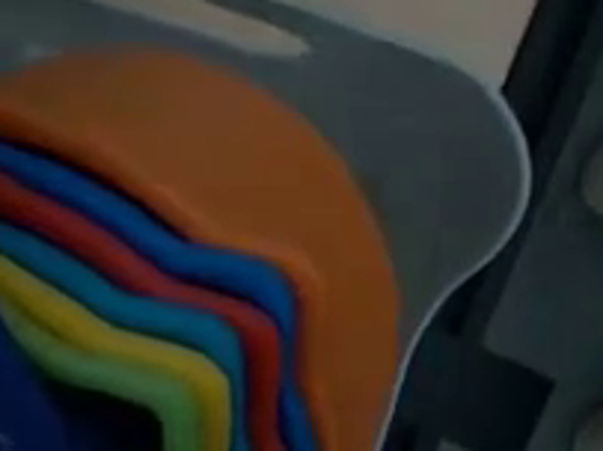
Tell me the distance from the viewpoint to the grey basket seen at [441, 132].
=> roughly 19.2cm
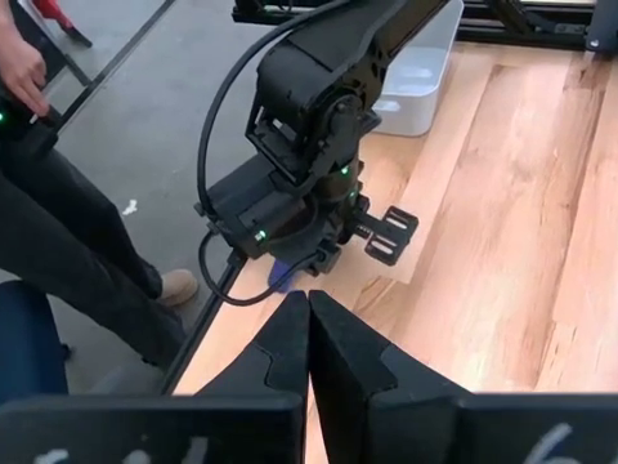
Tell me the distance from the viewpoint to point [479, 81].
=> roughly 61.6cm
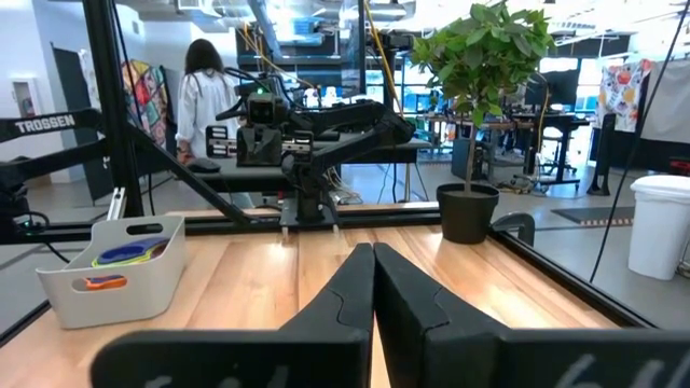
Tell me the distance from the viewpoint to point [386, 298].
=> roughly 8.4cm
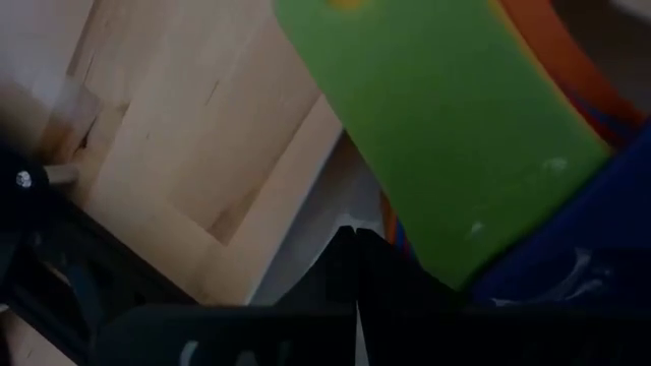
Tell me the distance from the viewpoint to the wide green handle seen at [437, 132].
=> roughly 7.2cm
